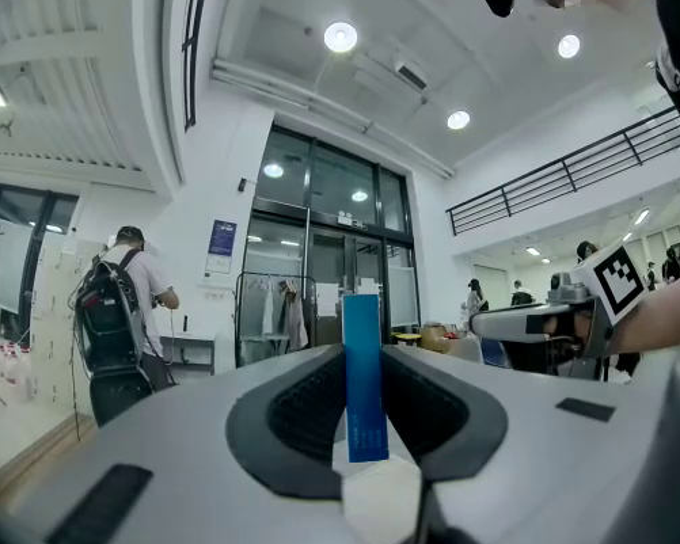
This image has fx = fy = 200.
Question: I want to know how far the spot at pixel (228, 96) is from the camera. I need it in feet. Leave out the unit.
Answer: 8.8

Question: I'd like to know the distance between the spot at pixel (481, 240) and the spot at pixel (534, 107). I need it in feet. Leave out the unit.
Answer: 11.7

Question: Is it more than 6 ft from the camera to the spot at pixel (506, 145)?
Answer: yes

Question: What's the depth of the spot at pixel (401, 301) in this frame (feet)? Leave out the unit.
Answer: 13.7

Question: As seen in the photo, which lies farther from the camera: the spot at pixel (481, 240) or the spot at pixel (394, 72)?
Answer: spot at pixel (481, 240)

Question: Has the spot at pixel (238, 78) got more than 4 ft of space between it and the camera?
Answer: yes

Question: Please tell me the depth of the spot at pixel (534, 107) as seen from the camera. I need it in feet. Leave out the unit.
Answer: 8.5

